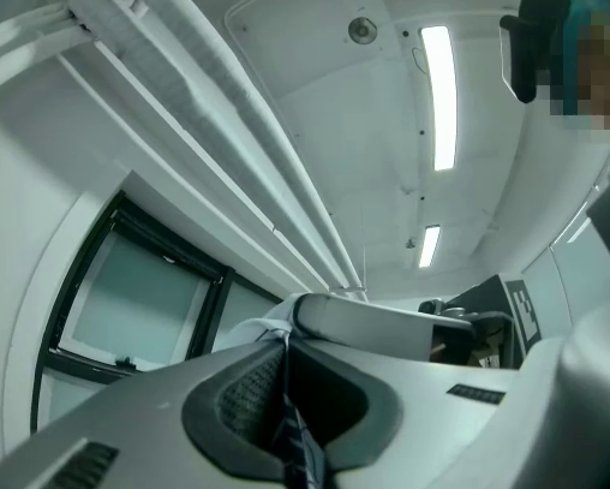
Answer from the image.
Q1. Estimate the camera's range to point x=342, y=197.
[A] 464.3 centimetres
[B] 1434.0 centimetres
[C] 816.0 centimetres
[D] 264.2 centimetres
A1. D

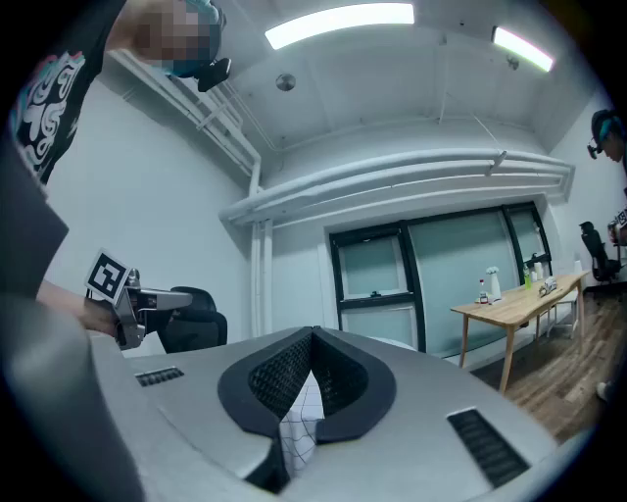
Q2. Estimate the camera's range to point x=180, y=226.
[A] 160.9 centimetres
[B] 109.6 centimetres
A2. B

